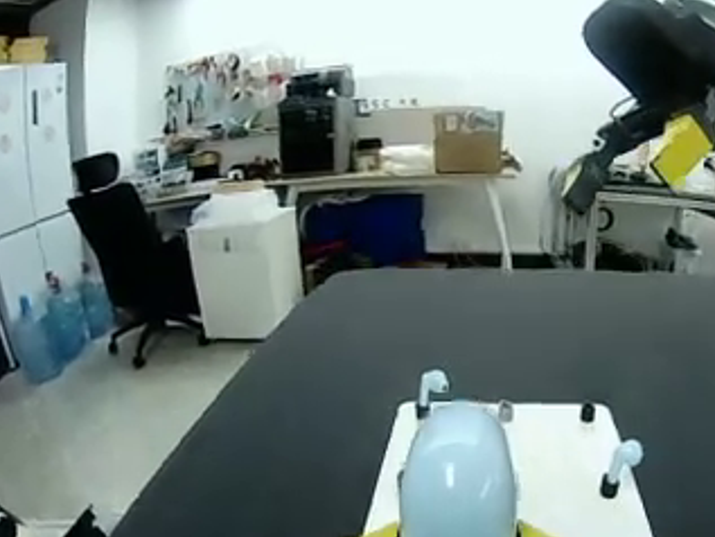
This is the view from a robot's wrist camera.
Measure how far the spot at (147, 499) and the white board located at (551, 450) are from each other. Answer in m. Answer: roughly 0.280 m
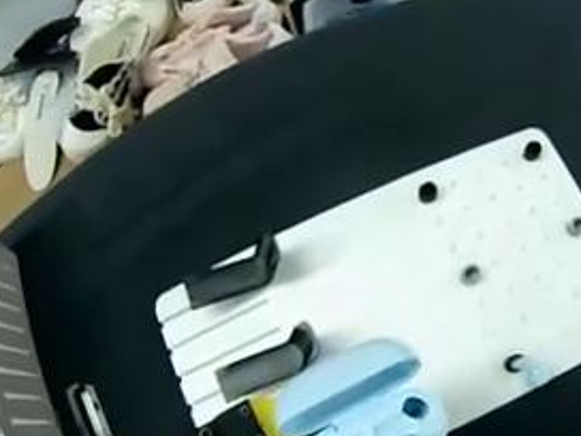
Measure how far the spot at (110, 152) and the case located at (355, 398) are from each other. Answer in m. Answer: roughly 0.339 m
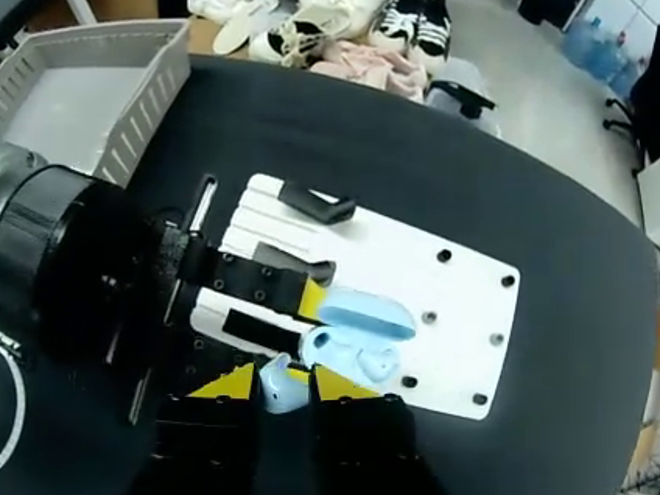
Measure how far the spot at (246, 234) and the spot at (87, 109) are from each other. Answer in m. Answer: roughly 0.305 m
